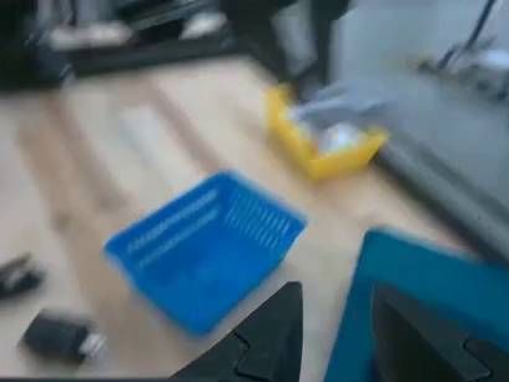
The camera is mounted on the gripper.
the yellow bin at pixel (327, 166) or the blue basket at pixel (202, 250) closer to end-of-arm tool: blue basket
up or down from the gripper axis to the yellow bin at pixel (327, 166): down
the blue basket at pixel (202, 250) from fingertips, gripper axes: 11.2 cm left, 11.6 cm down, 29.4 cm forward
